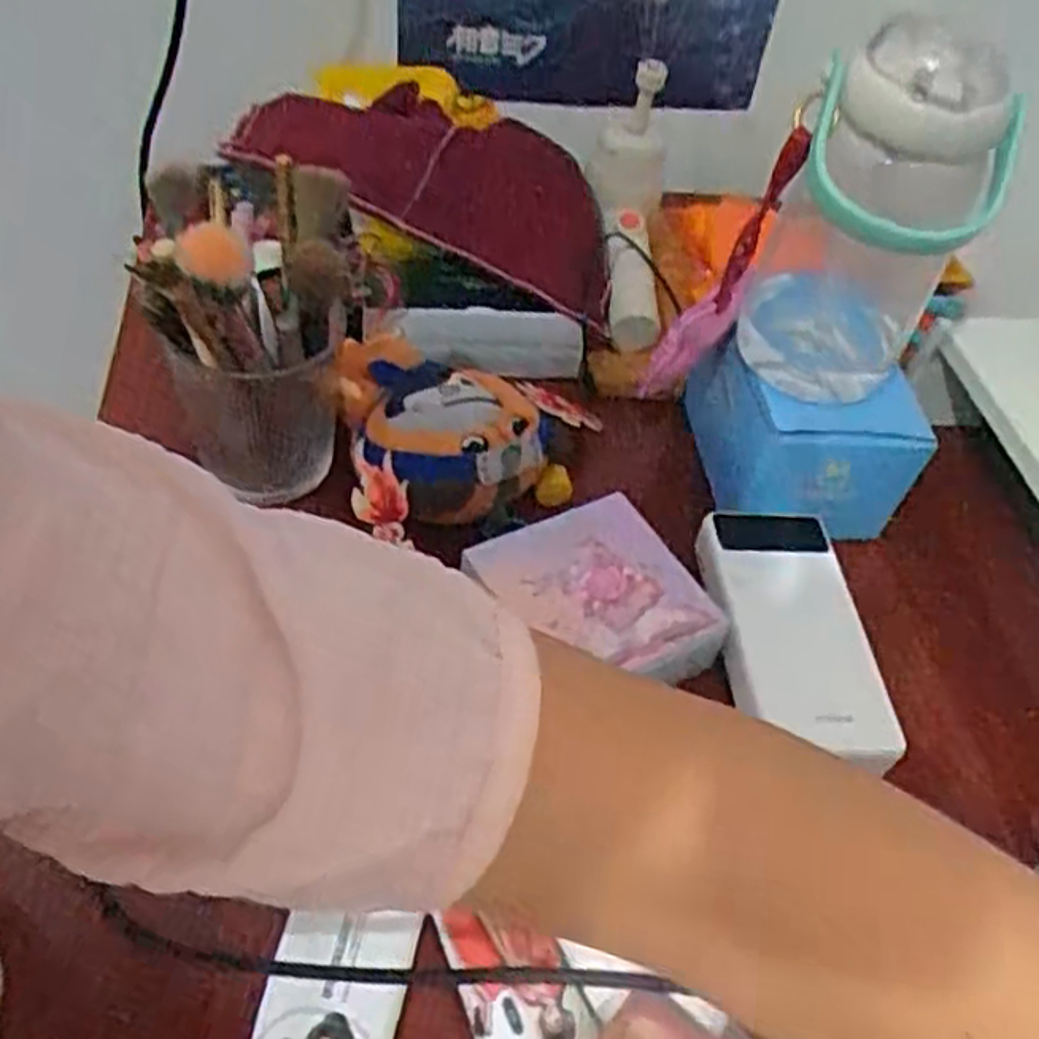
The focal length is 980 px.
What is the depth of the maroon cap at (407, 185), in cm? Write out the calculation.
Edges: (238, 121), (607, 293)
Actual span ~ 24.6 cm
Span in the image = sqrt((607 - 238)**2 + (293 - 121)**2) = 407 px
Depth = focal length * actual span / span in the image = 980 * 24.6 / 407 = 59.2 cm
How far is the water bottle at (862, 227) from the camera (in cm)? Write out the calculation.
Edges: (955, 24), (818, 401)
Actual span ~ 18.4 cm
Span in the image = sqrt((955 - 818)**2 + (401 - 24)**2) = 401 px
Depth = focal length * actual span / span in the image = 980 * 18.4 / 401 = 45.0 cm
